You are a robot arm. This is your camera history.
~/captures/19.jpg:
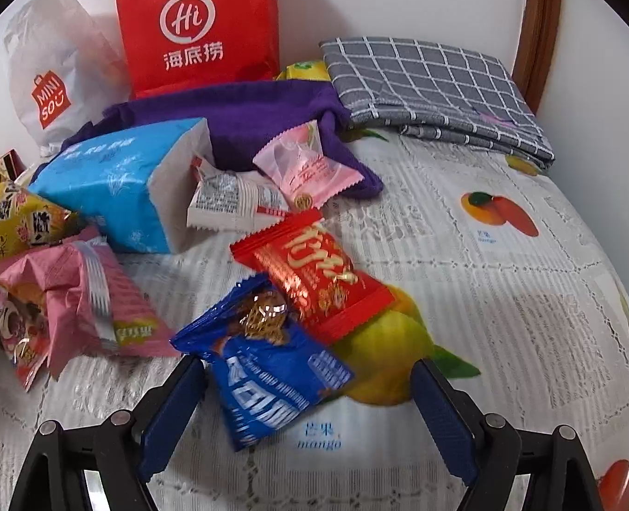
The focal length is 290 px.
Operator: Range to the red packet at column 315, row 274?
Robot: 12.7 centimetres
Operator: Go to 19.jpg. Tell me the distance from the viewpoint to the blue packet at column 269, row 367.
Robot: 9.4 centimetres
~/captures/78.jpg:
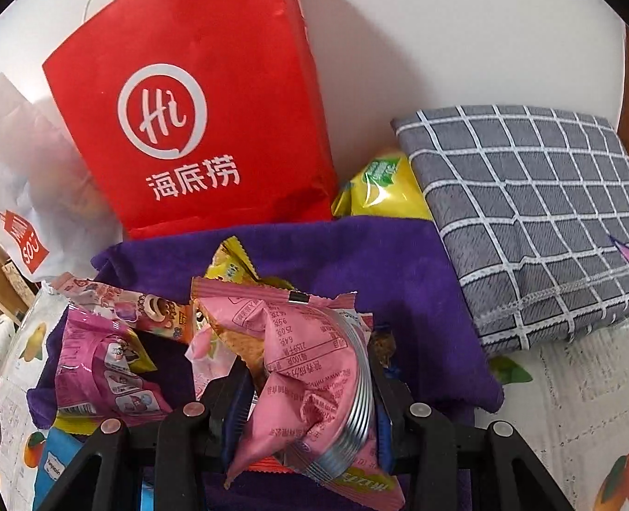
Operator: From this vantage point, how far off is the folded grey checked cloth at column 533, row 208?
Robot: 18.9 centimetres
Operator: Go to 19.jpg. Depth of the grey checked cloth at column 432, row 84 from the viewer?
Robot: 33.9 centimetres
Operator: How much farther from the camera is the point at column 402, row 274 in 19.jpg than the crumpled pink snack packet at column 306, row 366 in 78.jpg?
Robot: 7.5 centimetres
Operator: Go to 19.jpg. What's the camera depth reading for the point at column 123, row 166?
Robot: 13.1 centimetres
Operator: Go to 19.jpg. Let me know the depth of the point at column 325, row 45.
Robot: 35.9 centimetres
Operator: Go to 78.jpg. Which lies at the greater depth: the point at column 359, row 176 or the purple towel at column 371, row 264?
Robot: the point at column 359, row 176
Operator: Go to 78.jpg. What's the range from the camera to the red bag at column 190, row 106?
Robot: 17.6 centimetres
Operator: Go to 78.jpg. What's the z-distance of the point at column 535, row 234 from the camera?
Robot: 17.6 centimetres
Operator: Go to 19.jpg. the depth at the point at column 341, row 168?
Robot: 17.6 centimetres
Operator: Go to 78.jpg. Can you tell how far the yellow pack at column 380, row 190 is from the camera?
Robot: 23.6 centimetres
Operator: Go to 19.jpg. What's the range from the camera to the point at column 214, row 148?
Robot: 20.2 centimetres
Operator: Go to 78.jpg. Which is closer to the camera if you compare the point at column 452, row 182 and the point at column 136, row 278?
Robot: the point at column 452, row 182
